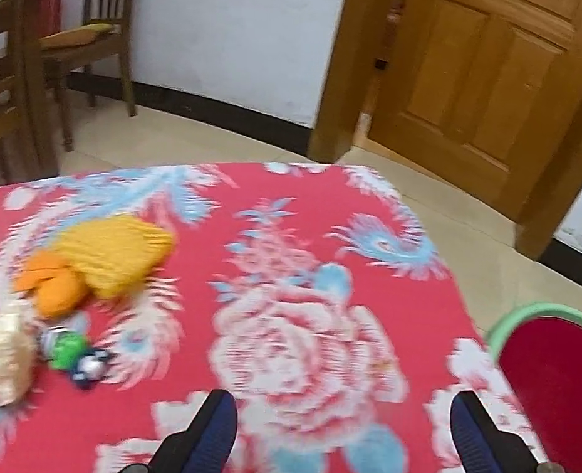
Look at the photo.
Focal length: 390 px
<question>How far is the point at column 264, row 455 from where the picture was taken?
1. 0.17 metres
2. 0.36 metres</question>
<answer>1</answer>
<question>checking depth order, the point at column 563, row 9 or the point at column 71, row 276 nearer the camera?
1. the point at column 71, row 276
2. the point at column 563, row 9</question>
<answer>1</answer>
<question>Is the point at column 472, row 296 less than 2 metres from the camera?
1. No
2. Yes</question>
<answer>2</answer>
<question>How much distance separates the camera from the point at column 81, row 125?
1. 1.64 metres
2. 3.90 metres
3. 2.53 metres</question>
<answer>1</answer>
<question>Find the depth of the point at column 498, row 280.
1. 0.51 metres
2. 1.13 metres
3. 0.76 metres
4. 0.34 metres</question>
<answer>2</answer>
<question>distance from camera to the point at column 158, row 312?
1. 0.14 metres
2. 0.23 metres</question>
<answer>2</answer>
